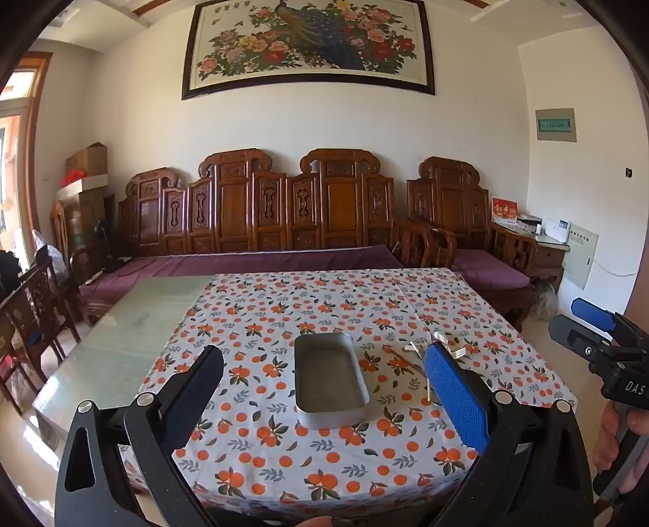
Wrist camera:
closer: pixel (383, 455) or pixel (309, 189) - pixel (383, 455)
proximity winner pixel (329, 466) vs pixel (286, 144) - pixel (329, 466)
direct distance pixel (286, 144)–pixel (224, 223) - 2.2 feet
